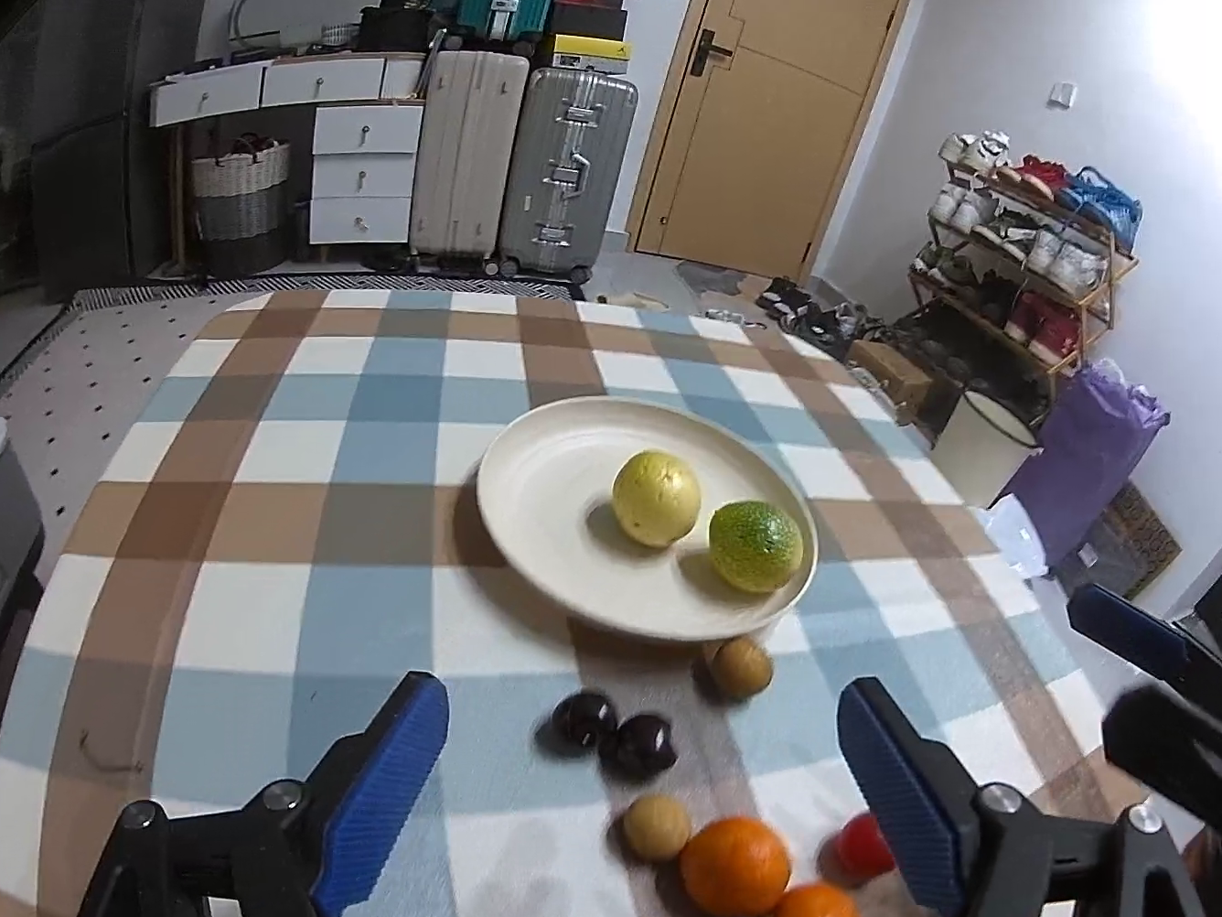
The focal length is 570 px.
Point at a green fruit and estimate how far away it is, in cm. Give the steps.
Position in the image: (756, 545)
Edge pixels: (710, 547), (802, 547)
Span in the image = 802 − 710 = 92 px
Actual span ≈ 4.9 cm
Depth = focal length × actual span / span in the image = 570 × 4.9 / 92 = 30.4 cm
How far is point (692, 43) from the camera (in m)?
1.589
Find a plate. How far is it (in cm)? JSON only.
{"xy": [543, 488], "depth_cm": 32.9}
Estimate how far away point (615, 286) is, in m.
1.850
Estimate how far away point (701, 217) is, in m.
2.194
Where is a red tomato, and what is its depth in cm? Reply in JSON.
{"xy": [863, 851], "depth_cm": 19.2}
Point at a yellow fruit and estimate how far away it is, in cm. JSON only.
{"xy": [655, 826], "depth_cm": 18.5}
